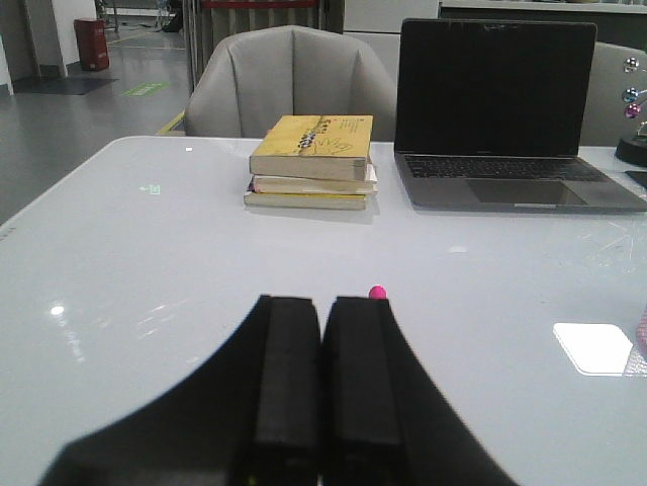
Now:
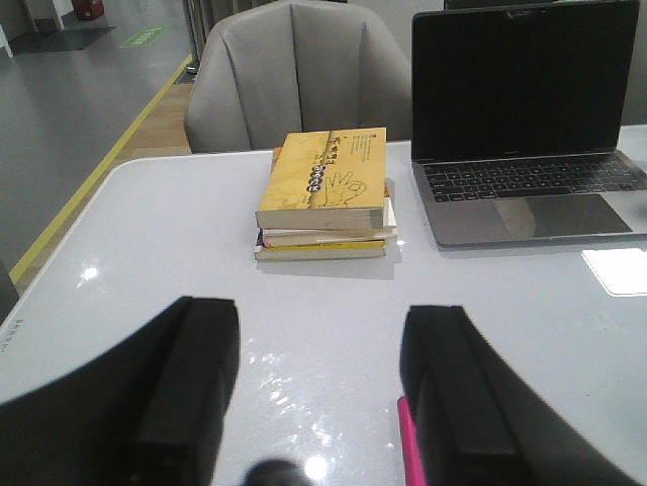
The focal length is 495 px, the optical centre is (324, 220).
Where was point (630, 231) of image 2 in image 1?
[586, 204]
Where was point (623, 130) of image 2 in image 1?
[583, 146]
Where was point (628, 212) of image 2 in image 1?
[585, 193]
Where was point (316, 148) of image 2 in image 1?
[308, 124]
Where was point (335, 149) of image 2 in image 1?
[325, 126]
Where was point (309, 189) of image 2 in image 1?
[300, 146]
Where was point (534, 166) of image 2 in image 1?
[503, 162]
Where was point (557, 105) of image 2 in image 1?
[525, 111]
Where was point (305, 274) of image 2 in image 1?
[290, 217]
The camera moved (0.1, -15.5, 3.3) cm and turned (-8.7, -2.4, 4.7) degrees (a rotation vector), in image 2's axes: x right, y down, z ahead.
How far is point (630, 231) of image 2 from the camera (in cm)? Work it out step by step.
Same point in image 1: (586, 204)
Lens distortion: small
Corrected for the turn = (586, 204) rotated by (8.7, 2.4, -4.7) degrees = (613, 103)
Shift in y = 103 - 231 = -128 px
Pixels from centre = 103 - 220 = -117 px
Depth = (focal length · move down - pixels from centre · move ahead) / shift = (495 · (-15.5) - (-117) · 3.3) / (-128) = (-7672.5 - (-386.1)) / (-128) = -7286.4 / (-128) = 56.9 cm
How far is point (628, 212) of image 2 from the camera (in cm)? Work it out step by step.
Same point in image 1: (585, 193)
Lens distortion: small
Corrected for the turn = (585, 193) rotated by (8.7, 2.4, -4.7) degrees = (612, 91)
Shift in y = 91 - 212 = -121 px
Pixels from centre = 91 - 220 = -129 px
Depth = (focal length · move down - pixels from centre · move ahead) / shift = (495 · (-15.5) - (-129) · 3.3) / (-121) = (-7672.5 - (-425.7)) / (-121) = -7246.8 / (-121) = 59.9 cm
